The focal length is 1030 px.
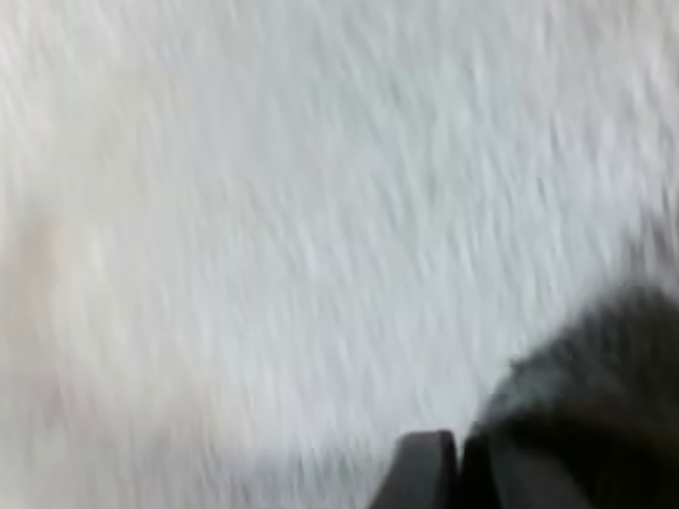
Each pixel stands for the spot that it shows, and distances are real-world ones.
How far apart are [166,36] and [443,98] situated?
10.3cm

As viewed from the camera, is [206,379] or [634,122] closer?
[634,122]

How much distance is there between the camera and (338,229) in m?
0.261

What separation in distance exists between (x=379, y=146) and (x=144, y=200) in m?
0.115

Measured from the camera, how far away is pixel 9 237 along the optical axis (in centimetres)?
41.8

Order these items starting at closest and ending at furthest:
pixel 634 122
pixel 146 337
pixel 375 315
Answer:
1. pixel 634 122
2. pixel 375 315
3. pixel 146 337

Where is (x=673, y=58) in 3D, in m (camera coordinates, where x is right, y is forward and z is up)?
(0.057, 0.174, 0.034)

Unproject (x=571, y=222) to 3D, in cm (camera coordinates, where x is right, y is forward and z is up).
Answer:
(4.6, 20.3, 0.6)

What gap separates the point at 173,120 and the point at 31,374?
18.9 centimetres

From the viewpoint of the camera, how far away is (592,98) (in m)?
0.190

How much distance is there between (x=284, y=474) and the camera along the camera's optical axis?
0.319m

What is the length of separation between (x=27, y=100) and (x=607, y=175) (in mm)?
237

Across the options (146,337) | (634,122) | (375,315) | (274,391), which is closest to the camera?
(634,122)

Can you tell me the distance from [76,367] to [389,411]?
0.182 meters

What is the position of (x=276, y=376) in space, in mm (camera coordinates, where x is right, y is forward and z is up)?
(-19, 305, -36)

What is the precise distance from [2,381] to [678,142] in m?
0.371

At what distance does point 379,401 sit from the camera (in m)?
0.271

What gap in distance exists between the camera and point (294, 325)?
28.9cm

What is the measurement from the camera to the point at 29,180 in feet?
1.266

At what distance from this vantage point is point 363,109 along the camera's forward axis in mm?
239

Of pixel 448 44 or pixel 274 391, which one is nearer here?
pixel 448 44

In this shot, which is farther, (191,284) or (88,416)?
(88,416)

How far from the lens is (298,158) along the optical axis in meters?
0.263
